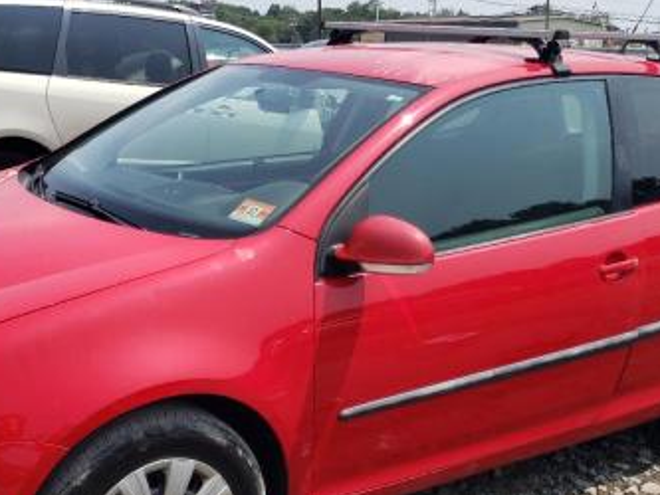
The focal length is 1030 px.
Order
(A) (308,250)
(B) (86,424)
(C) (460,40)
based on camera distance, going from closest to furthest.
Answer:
(B) (86,424), (A) (308,250), (C) (460,40)

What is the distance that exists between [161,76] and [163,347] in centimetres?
537

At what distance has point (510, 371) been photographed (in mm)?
3363

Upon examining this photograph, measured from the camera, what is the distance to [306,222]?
9.71 feet

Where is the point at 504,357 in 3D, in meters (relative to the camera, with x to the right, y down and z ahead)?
(0.56, 0.35, 3.33)

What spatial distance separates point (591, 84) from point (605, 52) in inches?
24.4

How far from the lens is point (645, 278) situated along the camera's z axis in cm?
368

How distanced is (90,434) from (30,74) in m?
4.96

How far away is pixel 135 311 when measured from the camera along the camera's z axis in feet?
8.59

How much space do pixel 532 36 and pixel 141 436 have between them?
7.04 feet

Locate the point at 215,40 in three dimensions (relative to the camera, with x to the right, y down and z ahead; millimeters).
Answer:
(-881, -1573, 8027)

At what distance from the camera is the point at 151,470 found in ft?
8.56

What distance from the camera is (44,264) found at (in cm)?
278

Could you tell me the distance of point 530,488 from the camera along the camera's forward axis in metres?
3.97

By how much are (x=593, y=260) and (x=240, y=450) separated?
4.75 ft

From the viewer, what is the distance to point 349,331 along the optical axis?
2.94 metres

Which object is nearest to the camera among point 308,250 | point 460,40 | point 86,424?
point 86,424

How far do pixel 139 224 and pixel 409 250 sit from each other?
0.82m

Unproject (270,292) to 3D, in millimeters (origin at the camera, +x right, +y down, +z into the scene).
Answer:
(-163, 123, 2825)

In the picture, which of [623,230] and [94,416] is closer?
[94,416]

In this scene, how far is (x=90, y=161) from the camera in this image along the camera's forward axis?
146 inches

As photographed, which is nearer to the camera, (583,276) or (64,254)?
(64,254)

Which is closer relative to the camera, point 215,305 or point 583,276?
point 215,305
